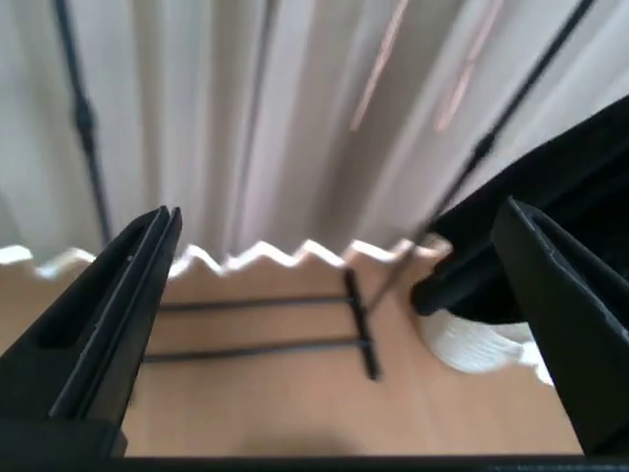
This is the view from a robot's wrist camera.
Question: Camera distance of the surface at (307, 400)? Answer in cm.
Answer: About 128 centimeters.

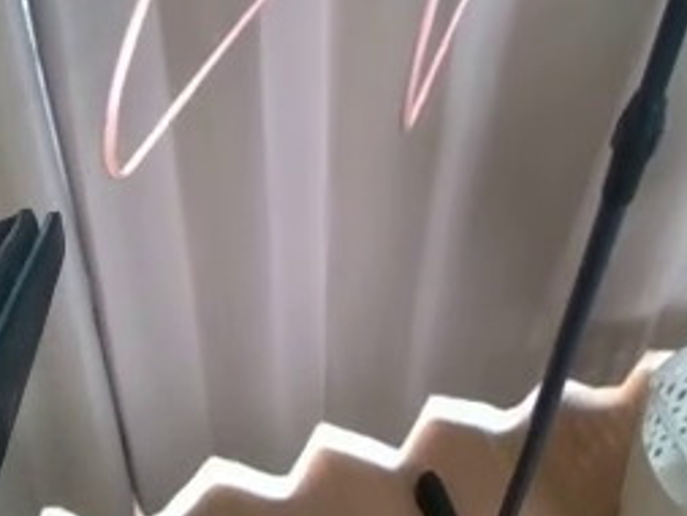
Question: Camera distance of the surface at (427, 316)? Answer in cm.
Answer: About 119 centimeters.

